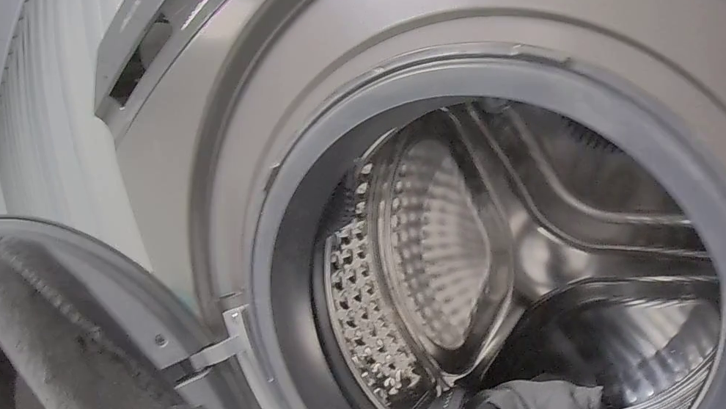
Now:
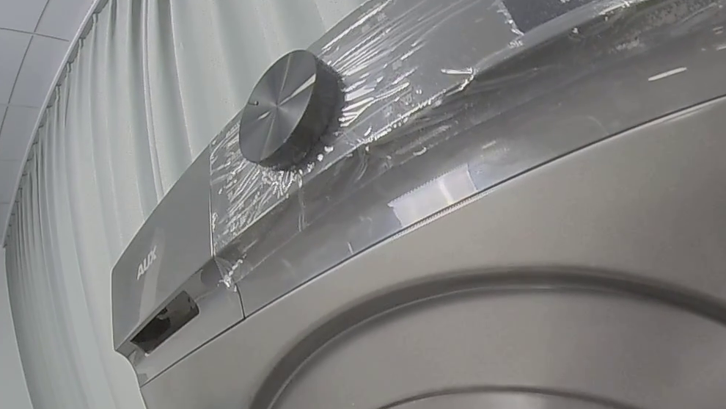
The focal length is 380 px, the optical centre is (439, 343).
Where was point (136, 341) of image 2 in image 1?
[114, 94]
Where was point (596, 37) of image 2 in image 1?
out of view
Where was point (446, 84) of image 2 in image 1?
out of view
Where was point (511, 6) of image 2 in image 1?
out of view
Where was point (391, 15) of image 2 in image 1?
out of view
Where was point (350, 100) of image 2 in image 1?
out of view
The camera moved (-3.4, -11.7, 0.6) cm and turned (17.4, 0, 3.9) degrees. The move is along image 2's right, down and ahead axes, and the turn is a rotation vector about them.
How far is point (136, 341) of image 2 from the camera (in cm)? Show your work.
Same point in image 1: (114, 94)
Lens distortion: too large to triangulate
Depth ≈ 28.2 cm
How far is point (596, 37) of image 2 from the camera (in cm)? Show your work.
Same point in image 1: out of view, so can't triangulate
Depth ≈ 10.5 cm
